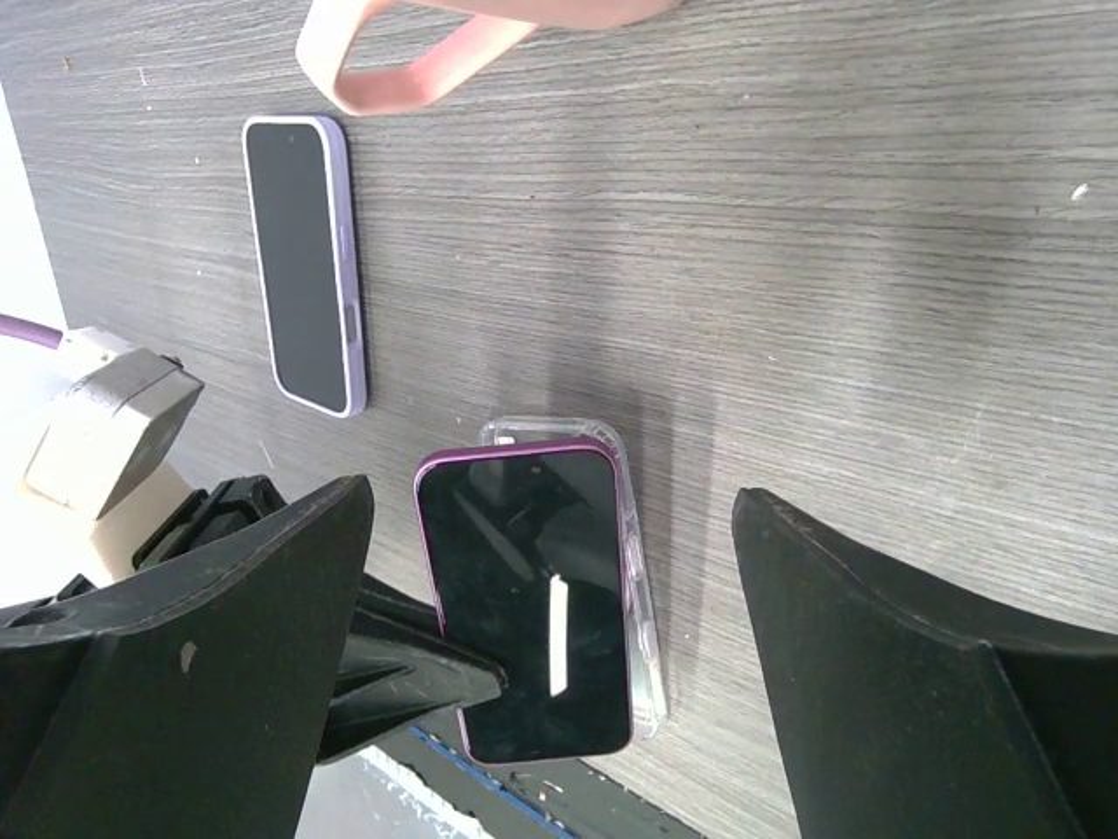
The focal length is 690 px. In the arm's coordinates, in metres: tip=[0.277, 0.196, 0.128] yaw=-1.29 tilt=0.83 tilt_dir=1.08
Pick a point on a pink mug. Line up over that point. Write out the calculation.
Pink mug: at (336, 83)
Where the gripper would land: (755, 387)
Offset right in the picture ≈ -0.080 m
Offset up in the picture ≈ 0.090 m
Picture right, in the arm's axes = (cos(yaw), sin(yaw)) = (cos(-1.29), sin(-1.29)) = (0.277, -0.961)
Picture up, in the arm's axes = (-sin(yaw), cos(yaw)) = (0.961, 0.277)
Move = offset right * picture right + offset up * picture up = -0.080 * (0.277, -0.961) + 0.090 * (0.961, 0.277) = (0.064, 0.102) m
New position = tip + move = (0.277, 0.196) + (0.064, 0.102) = (0.341, 0.298) m
Distance to move = sqrt(0.064^2 + 0.102^2) = 0.120 m
Lined up already (within 0.02 m)? 0.120 >= 0.02, so no
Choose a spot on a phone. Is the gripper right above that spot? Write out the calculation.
Phone: at (297, 166)
Where the gripper would land: (755, 387)
Offset right in the picture ≈ -0.231 m
Offset up in the picture ≈ 0.073 m
Picture right, in the arm's axes = (cos(yaw), sin(yaw)) = (cos(-1.29), sin(-1.29)) = (0.277, -0.961)
Picture up, in the arm's axes = (-sin(yaw), cos(yaw)) = (0.961, 0.277)
Move = offset right * picture right + offset up * picture up = -0.231 * (0.277, -0.961) + 0.073 * (0.961, 0.277) = (0.006, 0.242) m
New position = tip + move = (0.277, 0.196) + (0.006, 0.242) = (0.283, 0.438) m
Distance to move = sqrt(0.006^2 + 0.242^2) = 0.242 m
Lined up (within 0.02 m)? 0.242 >= 0.02, so no
